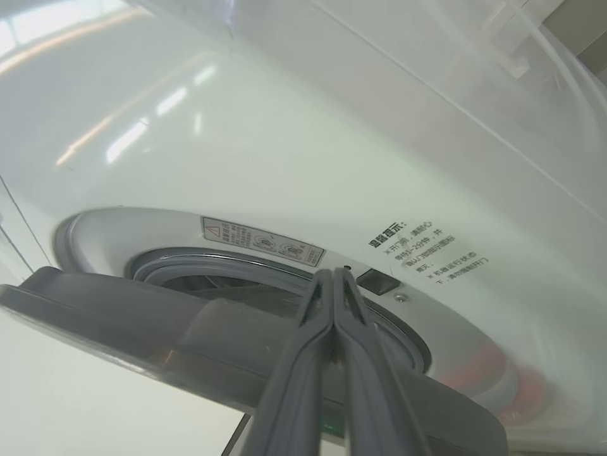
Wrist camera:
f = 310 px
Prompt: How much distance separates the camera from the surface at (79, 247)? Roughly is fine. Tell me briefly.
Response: The depth is 25 centimetres.

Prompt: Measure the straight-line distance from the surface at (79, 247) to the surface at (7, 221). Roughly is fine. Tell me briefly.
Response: Estimated: 6 centimetres.

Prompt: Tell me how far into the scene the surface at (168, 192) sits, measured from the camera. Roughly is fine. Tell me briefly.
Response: Maybe 14 centimetres.

